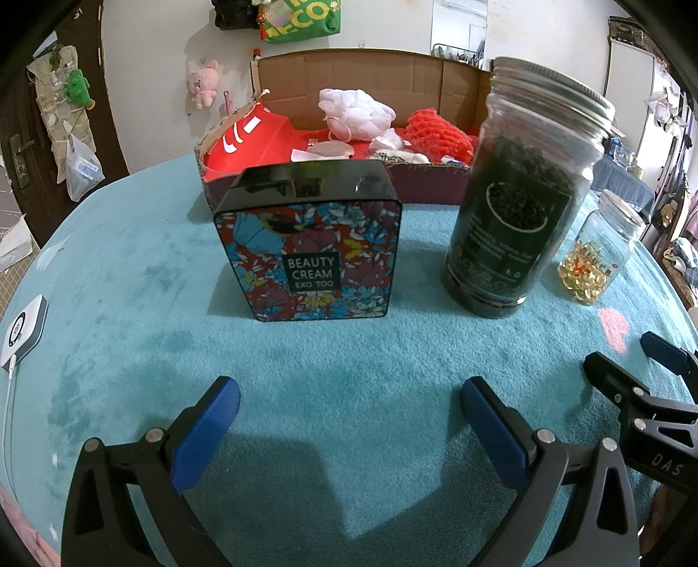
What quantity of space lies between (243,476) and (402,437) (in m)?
0.066

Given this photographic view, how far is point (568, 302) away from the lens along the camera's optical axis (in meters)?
0.142

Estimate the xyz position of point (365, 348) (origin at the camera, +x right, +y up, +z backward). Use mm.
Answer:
(7, -21, -124)

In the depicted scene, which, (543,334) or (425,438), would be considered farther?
(543,334)

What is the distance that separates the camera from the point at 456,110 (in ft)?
1.094

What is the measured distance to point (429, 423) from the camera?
100 mm

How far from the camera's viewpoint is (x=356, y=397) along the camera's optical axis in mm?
108

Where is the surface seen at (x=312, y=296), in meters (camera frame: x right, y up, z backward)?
(-0.017, 0.003, -0.120)

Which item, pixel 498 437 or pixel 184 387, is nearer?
pixel 498 437

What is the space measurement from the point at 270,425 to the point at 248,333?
4.9 cm

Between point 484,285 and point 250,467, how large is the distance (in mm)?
136

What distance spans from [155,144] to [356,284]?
5.539ft

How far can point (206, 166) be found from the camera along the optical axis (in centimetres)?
15.8

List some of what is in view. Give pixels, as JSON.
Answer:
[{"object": "cardboard box", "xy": [371, 72]}, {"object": "white mesh puff", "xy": [356, 111]}]

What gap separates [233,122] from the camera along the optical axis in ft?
0.711

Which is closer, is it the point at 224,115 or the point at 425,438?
the point at 425,438

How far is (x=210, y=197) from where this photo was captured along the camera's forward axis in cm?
17.6

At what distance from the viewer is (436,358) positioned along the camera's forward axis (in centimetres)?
12.0
